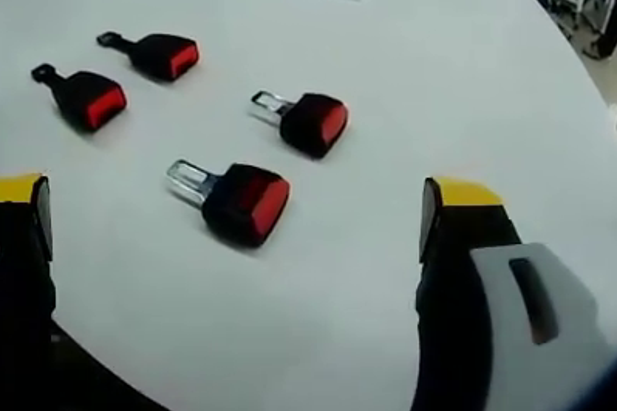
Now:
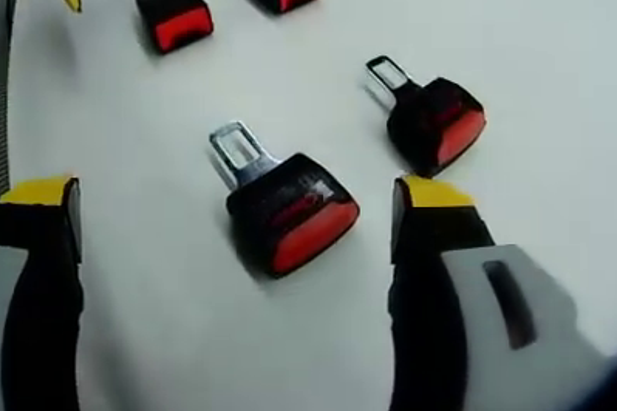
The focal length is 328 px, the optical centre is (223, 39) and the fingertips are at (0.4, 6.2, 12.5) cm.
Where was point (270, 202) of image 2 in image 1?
[231, 200]
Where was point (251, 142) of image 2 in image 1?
[197, 168]
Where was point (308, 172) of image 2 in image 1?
[247, 172]
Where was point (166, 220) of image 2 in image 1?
[158, 240]
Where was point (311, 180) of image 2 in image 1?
[250, 173]
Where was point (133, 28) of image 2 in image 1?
[58, 117]
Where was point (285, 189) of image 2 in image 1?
[238, 188]
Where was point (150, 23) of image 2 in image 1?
[75, 109]
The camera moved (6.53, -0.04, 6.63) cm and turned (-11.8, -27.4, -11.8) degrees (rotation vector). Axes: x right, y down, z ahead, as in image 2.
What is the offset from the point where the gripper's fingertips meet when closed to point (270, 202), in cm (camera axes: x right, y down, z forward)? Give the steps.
Match in image 1: (231, 200)
Lens distortion: too large to triangulate
Depth by eye: about 13.0 cm
Right of the camera: about 2.1 cm
Down from the camera: about 7.2 cm
From the fingertips = (right, down, depth) - fingertips = (2.1, 7.2, 13.0) - (0.4, 6.2, 12.5) = (1.7, 1.0, 0.5) cm
Between the fingers? yes
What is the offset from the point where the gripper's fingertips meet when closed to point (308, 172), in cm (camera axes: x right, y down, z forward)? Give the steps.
Match in image 1: (247, 172)
Lens distortion: too large to triangulate
Depth by eye: about 13.8 cm
Right of the camera: about 3.9 cm
Down from the camera: about 6.1 cm
From the fingertips = (right, down, depth) - fingertips = (3.9, 6.1, 13.8) - (0.4, 6.2, 12.5) = (3.5, -0.1, 1.3) cm
Between the fingers? maybe
